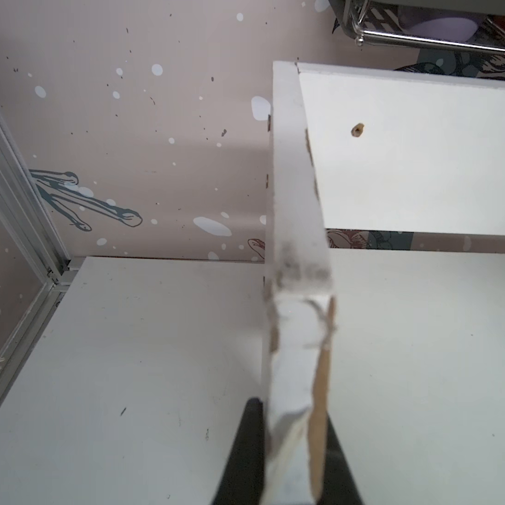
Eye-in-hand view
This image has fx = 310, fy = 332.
<question>Is the gripper going to be short of the chipped white board at <472, 155> even after moving 4 cm in the direction it points? Format: JSON</question>
<answer>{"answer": true}</answer>
<question>Compute the lateral displacement of the chipped white board at <472, 155> from the center of the fingertips. In cm, please. Format: JSON Positive means left.</question>
<answer>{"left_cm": -9.2}</answer>
<question>How far vertically does the chipped white board at <472, 155> sit from the gripper's forward line, in the gripper's own frame, in cm? Format: JSON Count up as positive.</question>
<answer>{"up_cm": 5.3}</answer>
